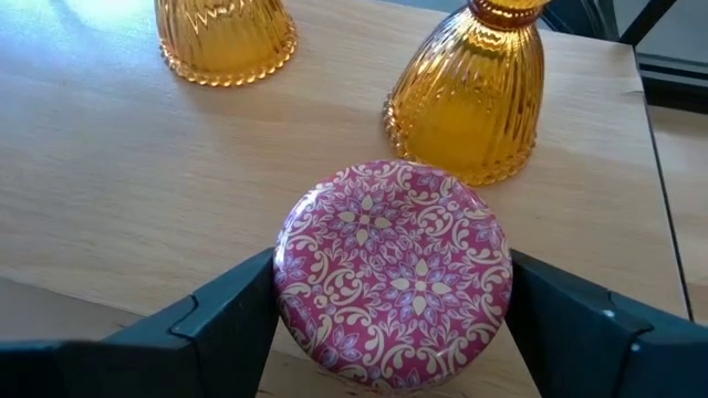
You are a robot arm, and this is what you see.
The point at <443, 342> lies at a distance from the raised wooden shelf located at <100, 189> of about 145 mm.
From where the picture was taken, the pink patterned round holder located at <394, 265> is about 86 mm away.
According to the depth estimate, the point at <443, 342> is 78 mm from the camera.
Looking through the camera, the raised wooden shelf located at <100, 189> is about 144 mm away.
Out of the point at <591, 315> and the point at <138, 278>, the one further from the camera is the point at <138, 278>.
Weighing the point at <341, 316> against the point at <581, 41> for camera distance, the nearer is the point at <341, 316>.
